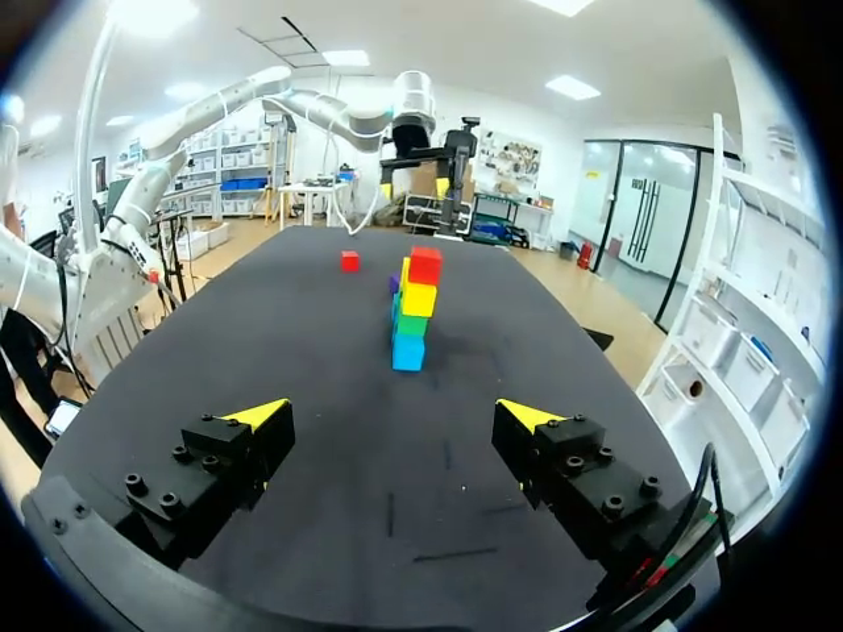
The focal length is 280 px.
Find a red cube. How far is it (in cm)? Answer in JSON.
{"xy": [426, 260], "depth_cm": 26.8}
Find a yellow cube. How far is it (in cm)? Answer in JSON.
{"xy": [419, 296], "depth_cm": 27.7}
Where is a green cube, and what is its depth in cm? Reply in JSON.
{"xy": [411, 325], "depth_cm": 28.7}
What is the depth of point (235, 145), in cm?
345.4
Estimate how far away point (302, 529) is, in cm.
13.1
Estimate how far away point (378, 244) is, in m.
0.690
